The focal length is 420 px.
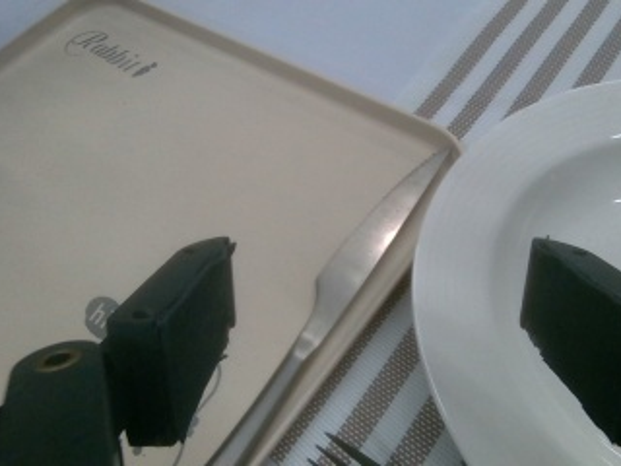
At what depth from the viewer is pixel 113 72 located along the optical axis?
326 mm

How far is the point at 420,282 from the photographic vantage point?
6.12 inches

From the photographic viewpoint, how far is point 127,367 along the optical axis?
0.067 metres

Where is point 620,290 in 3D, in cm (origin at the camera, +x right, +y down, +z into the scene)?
(5.4, 1.0, 6.9)

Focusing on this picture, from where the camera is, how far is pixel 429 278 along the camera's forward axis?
15.6cm

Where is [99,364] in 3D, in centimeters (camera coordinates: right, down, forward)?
(-3.0, 1.9, 6.3)

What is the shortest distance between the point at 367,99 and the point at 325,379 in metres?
0.158

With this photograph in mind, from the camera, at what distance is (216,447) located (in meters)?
0.179

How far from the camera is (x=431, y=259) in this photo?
0.160 meters

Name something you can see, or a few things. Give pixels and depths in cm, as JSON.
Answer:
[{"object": "striped mat", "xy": [474, 88], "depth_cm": 24.7}, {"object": "plate", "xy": [608, 195], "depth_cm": 17.7}, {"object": "knife", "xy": [358, 263], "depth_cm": 19.9}, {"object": "tray", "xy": [47, 175], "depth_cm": 28.4}]

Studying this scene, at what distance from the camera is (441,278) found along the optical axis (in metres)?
0.157

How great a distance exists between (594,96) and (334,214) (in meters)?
0.134

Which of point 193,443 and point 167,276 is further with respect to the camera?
point 193,443

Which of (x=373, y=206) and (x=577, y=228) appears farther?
(x=373, y=206)

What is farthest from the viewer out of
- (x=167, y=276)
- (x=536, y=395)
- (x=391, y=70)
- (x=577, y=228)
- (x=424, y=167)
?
(x=391, y=70)

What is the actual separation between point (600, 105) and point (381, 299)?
0.437 ft

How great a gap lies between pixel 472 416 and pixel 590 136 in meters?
0.133

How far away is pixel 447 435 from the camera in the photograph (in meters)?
0.159
